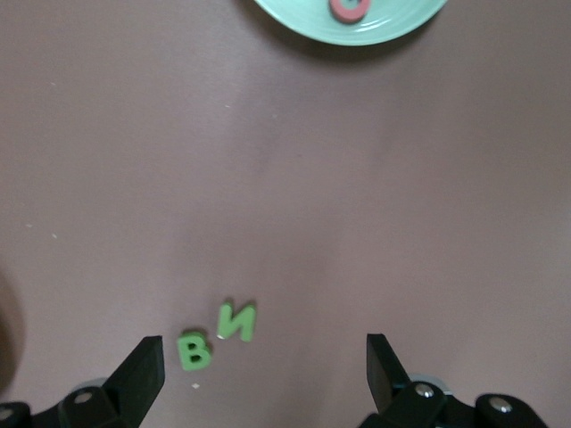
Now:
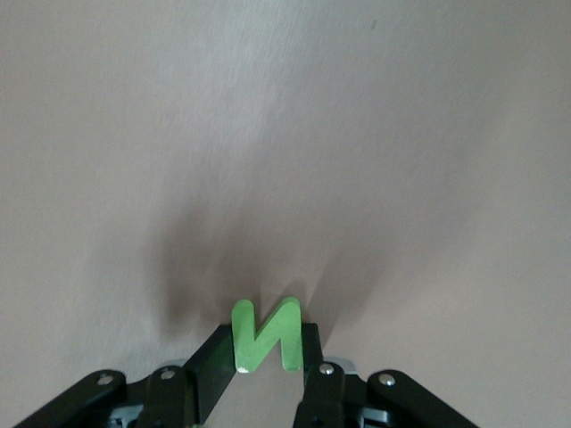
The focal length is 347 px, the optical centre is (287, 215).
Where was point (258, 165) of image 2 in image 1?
[243, 227]
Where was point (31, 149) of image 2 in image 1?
[131, 223]
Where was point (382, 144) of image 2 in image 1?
[306, 214]
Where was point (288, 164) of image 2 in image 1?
[258, 226]
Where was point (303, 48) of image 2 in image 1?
[264, 170]
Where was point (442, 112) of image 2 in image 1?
[337, 198]
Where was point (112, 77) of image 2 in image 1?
[170, 187]
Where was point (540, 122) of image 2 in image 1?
[388, 200]
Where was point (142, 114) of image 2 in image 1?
[185, 204]
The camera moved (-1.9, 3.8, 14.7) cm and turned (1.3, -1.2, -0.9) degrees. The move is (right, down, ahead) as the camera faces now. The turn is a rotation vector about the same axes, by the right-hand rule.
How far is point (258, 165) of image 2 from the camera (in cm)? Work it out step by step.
In image 1: (243, 227)
Lens distortion: small
Corrected for the turn = (243, 227) rotated by (-1.3, 1.2, 0.9) degrees = (250, 234)
Disparity in y = 234 − 165 = 69 px
Pixels from centre = 234 − 215 = 19 px
Depth = (focal length × move down − pixels from centre × move ahead) ÷ disparity = (347 × 3.8 − 19 × 14.7) ÷ 69 = (1318.6 − 279.3) ÷ 69 = 1039.3 ÷ 69 = 15.1 cm
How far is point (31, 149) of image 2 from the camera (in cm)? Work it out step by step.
In image 1: (131, 223)
Lens distortion: small
Corrected for the turn = (131, 223) rotated by (-1.3, 1.2, 0.9) degrees = (139, 228)
Disparity in x = 139 − 31 = 108 px
Pixels from centre = 139 − 287 = -148 px
Depth = (focal length × move right − pixels from centre × move ahead) ÷ disparity = (347 × (-1.9) − (-148) × 14.7) ÷ 108 = (-659.3 − (-2175.6)) ÷ 108 = 1516.3 ÷ 108 = 14.0 cm
